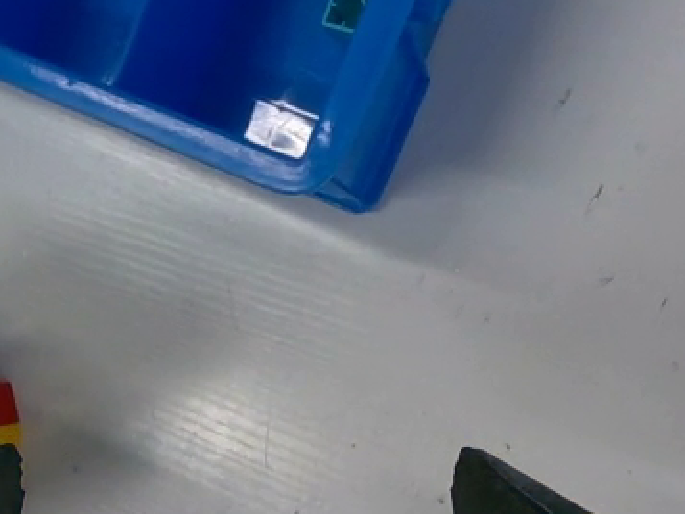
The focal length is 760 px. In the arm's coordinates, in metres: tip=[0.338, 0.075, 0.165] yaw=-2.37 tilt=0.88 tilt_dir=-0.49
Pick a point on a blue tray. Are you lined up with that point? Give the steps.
Blue tray: pixel (256, 43)
Where the gripper would land if lowered straight down: (390, 397)
Offset right in the picture ≈ -0.052 m
Offset up in the picture ≈ 0.140 m
Picture right, in the arm's axes = (cos(yaw), sin(yaw)) = (cos(-2.37), sin(-2.37)) = (-0.717, -0.697)
Picture up, in the arm's axes = (-sin(yaw), cos(yaw)) = (0.697, -0.717)
Move = offset right × picture right + offset up × picture up = -0.052 × (-0.717, -0.697) + 0.140 × (0.697, -0.717) = (0.135, -0.064) m
Target = tip + move = (0.338, 0.075) + (0.135, -0.064) = (0.473, 0.011) m
Distance to move = √(0.135² + (-0.064)²) = 0.149 m
Lined up (within 0.02 m)? 0.149 ≥ 0.02, so no
